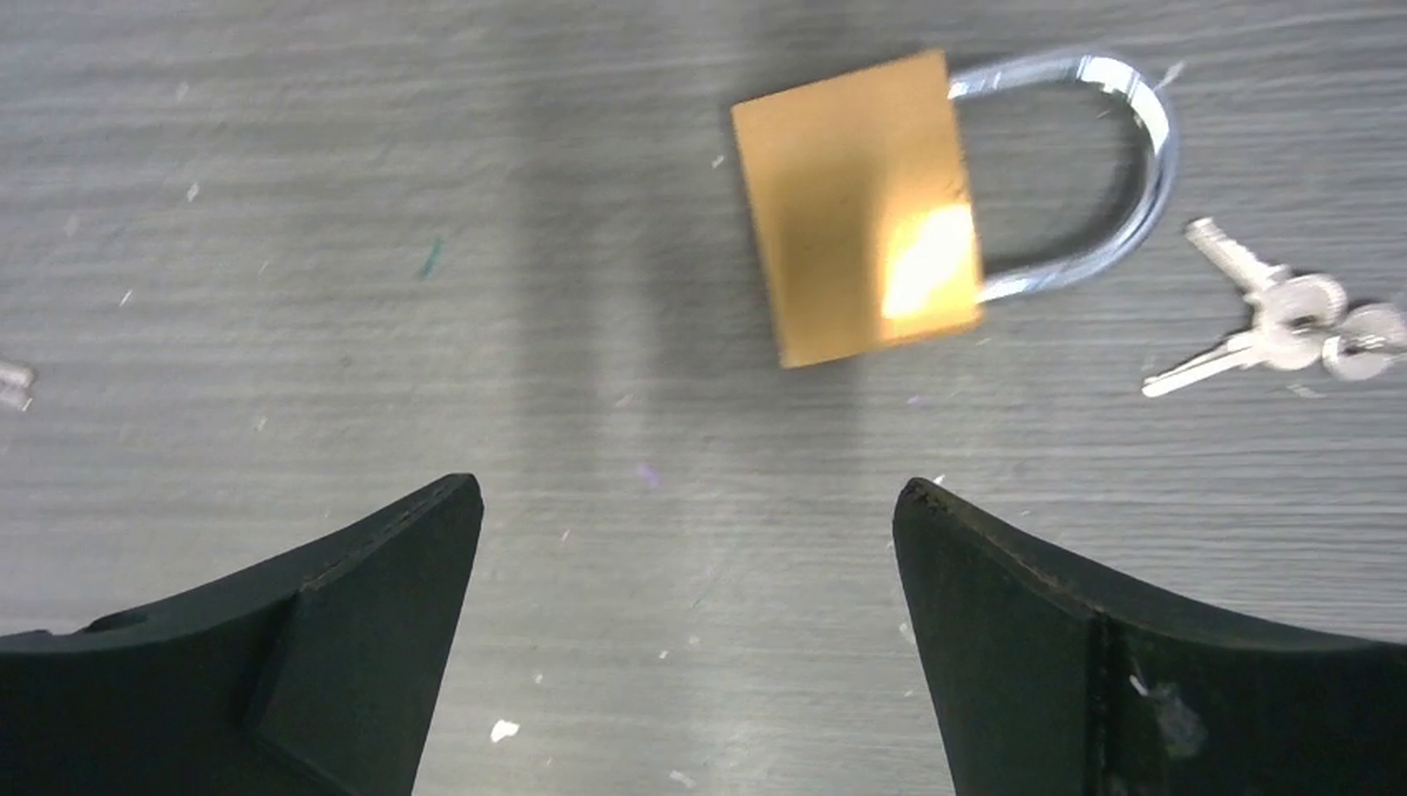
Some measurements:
To close the gap between the key at (1364, 344) and the padlock by moving only the key at (1364, 344), which way should the arm slide it in the image, left or right?
A. left
B. right
=> A. left
Trimming the picture from its right side, which would disappear sooner: the key at (1364, 344) or the padlock?
A. the padlock
B. the key
=> B. the key
